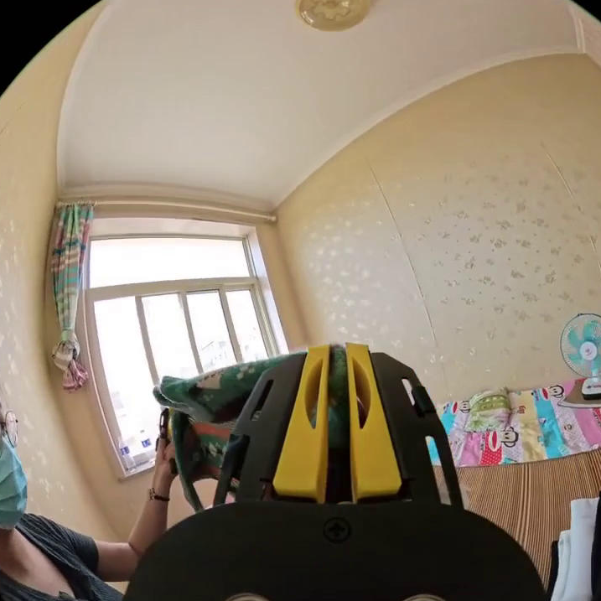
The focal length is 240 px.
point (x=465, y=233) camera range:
150 cm
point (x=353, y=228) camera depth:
224 cm
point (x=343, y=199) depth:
232 cm
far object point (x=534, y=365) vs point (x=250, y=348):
point (x=250, y=348)
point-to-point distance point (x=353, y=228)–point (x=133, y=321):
215 cm
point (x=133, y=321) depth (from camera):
181 cm
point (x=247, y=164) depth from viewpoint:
226 cm
